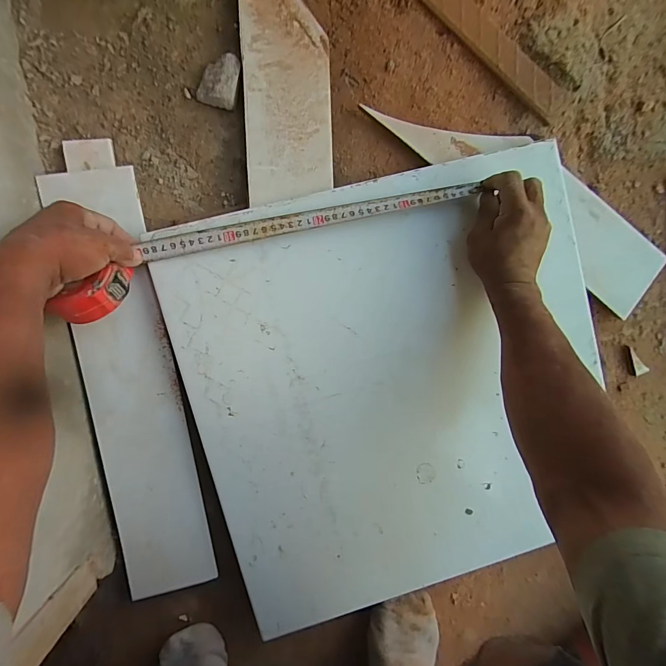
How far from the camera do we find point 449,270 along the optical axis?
1.399 ft

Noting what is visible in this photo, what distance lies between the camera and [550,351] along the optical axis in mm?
326

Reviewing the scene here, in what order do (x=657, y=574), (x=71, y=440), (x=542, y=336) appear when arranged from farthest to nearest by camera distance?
(x=71, y=440) → (x=542, y=336) → (x=657, y=574)

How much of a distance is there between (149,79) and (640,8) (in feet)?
2.067

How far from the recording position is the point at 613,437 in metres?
0.270

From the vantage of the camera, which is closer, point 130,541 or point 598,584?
point 598,584

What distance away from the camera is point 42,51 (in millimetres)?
398

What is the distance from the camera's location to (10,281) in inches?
9.60

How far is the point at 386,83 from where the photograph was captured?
17.12 inches

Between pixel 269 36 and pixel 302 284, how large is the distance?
0.284 m

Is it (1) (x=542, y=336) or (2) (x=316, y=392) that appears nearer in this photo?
(1) (x=542, y=336)

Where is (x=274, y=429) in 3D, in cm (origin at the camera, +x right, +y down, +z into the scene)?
(-6.7, 11.2, 41.2)

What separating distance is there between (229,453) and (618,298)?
53.5 cm

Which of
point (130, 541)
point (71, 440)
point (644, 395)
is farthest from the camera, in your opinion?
point (644, 395)

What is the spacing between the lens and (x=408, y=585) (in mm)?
449

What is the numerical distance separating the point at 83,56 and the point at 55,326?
1.014ft

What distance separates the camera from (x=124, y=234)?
0.374 meters

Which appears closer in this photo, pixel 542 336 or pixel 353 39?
pixel 542 336

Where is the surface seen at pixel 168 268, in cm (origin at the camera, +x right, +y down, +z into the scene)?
(-18.0, -7.1, 38.9)

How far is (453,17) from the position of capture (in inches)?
16.63

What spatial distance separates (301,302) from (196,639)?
44.1 centimetres

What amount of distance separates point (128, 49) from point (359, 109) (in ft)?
0.893

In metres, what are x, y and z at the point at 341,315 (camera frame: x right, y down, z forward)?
(0.010, -0.020, 0.415)
